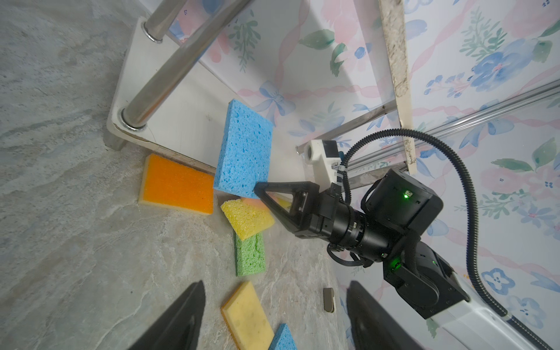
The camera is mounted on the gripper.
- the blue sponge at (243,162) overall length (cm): 11.9
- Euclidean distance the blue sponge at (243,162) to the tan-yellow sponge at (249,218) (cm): 16.5
